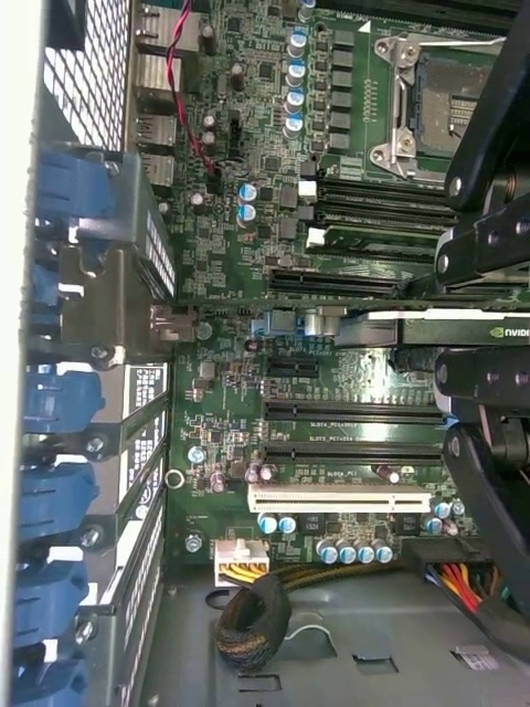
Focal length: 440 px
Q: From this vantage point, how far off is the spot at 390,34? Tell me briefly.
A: The spot at 390,34 sits about 22 cm away.
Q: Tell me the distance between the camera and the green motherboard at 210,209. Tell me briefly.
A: Around 21 cm.
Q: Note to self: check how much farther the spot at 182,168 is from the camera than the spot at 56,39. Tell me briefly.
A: The spot at 182,168 sits 13 cm further back.
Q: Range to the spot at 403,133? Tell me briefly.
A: About 22 cm.
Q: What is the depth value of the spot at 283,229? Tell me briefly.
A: I'd estimate 21 cm.
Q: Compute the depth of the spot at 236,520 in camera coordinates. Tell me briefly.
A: Close to 21 cm.
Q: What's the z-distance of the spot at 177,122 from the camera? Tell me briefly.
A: About 19 cm.
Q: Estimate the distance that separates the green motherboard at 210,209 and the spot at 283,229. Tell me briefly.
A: I'd say 4 cm.
